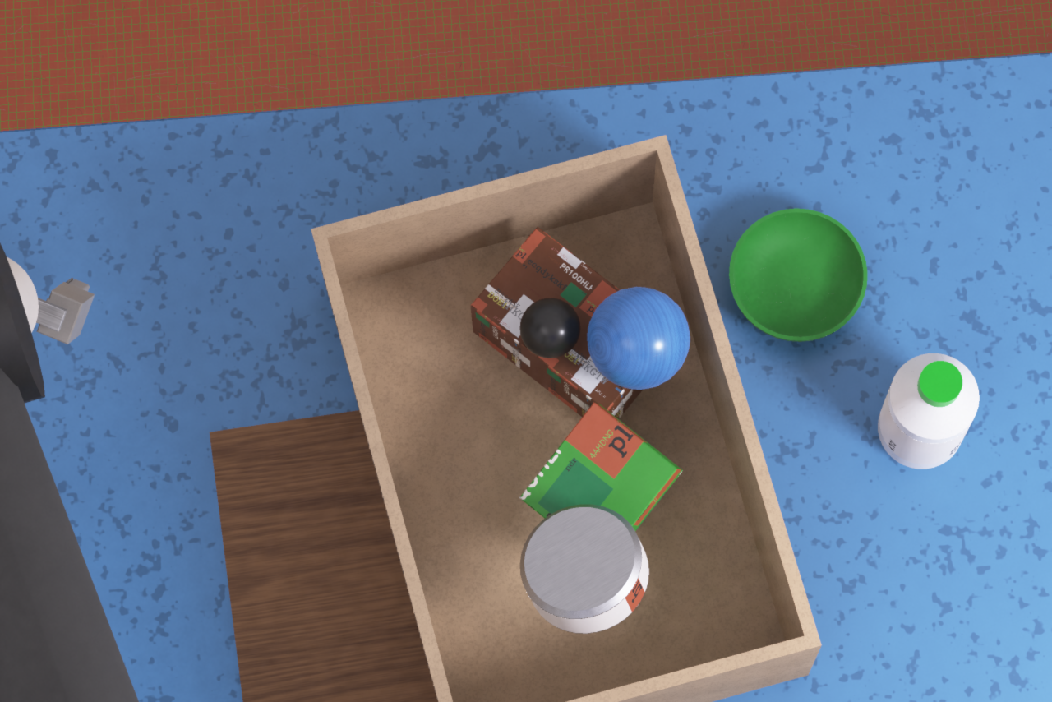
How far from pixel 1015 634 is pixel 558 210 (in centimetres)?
45.0

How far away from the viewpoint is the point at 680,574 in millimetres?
2245

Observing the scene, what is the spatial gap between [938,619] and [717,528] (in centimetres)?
17.2

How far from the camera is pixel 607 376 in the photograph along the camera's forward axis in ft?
7.127

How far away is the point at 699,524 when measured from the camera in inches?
88.76

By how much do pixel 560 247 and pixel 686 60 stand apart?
3.155 ft

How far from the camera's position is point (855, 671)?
222.9 centimetres

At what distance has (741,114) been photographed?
234.3 centimetres

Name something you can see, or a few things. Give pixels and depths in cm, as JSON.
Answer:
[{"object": "can", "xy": [584, 569], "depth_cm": 211.9}, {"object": "bowl", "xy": [798, 274], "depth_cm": 230.5}]

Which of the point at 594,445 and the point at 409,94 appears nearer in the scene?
the point at 594,445

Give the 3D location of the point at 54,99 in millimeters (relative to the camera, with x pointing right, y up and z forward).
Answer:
(-478, 255, 3161)

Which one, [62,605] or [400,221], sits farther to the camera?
[400,221]

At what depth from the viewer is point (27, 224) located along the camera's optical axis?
2.327 meters

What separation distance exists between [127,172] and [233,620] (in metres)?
0.352

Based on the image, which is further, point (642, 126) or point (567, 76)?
point (567, 76)

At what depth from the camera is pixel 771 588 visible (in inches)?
87.68

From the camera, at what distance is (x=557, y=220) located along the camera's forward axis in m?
2.301

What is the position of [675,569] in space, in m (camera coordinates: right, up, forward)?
(0.108, -0.157, 2.246)
